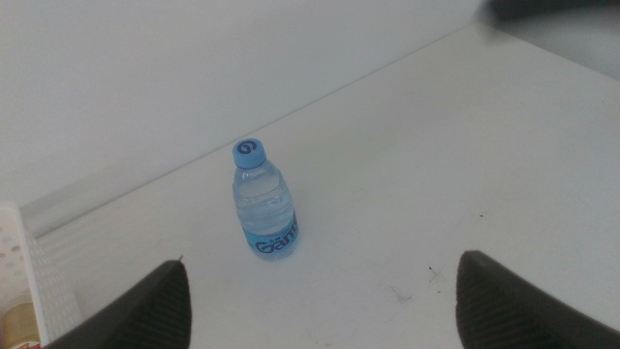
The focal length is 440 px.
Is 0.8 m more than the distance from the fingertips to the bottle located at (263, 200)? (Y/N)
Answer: Y
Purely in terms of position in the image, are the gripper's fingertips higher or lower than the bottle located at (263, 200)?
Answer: lower
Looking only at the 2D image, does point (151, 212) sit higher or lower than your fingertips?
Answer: higher
